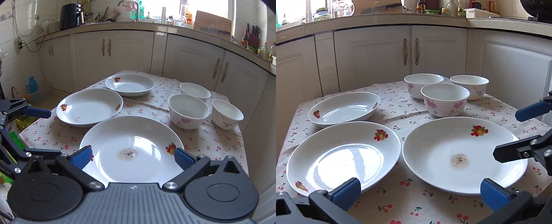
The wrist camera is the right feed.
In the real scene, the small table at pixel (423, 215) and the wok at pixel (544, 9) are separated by 1.017m, point to point.
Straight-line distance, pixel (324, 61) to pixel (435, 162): 0.714m.
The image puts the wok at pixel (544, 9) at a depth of 0.643m.
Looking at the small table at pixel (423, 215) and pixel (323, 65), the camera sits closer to the small table at pixel (423, 215).
